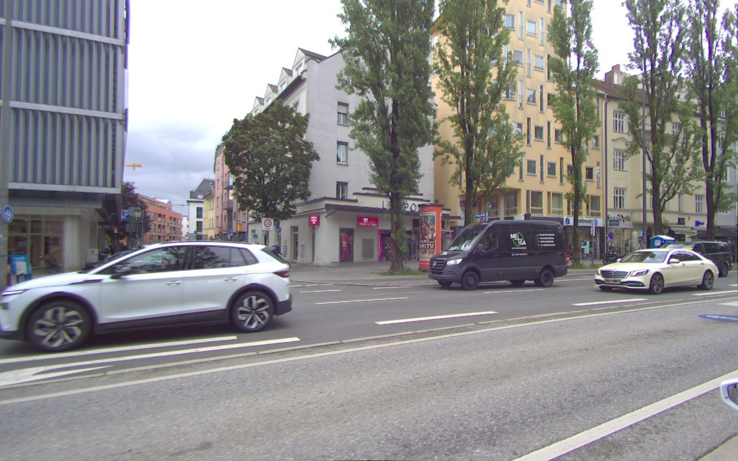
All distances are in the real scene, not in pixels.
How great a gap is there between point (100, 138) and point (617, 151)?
144 feet

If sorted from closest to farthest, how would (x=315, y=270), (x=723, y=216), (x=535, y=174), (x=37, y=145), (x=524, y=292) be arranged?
(x=315, y=270), (x=524, y=292), (x=37, y=145), (x=535, y=174), (x=723, y=216)

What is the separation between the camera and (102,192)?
2143cm

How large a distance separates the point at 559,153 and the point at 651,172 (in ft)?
24.0

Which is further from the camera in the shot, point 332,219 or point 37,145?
point 332,219

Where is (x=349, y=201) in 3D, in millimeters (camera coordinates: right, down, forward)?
(-1699, -2336, 28763)

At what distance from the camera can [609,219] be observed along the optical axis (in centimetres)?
3690

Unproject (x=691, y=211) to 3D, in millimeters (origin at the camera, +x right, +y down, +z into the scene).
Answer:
(36144, -2365, 42829)

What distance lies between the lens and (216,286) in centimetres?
656

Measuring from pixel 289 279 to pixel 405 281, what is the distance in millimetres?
9992

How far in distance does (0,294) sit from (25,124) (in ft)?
42.4

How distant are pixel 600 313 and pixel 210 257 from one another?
761cm

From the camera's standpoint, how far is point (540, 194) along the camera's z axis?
113 feet

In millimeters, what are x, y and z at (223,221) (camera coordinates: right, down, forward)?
(-22337, -1741, 56927)

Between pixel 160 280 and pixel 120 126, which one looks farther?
pixel 120 126

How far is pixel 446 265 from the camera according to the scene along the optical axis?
1437cm

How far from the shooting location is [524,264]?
1493 cm

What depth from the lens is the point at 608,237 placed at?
124ft

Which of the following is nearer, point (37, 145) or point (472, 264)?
point (472, 264)

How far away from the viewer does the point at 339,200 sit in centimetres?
2821

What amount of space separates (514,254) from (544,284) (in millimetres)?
1882

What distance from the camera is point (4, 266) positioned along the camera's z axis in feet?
45.8

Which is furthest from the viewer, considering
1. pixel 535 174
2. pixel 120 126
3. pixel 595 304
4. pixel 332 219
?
pixel 535 174
